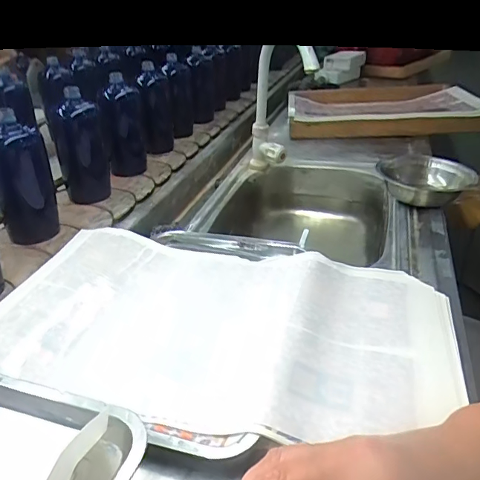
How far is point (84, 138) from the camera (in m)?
0.772
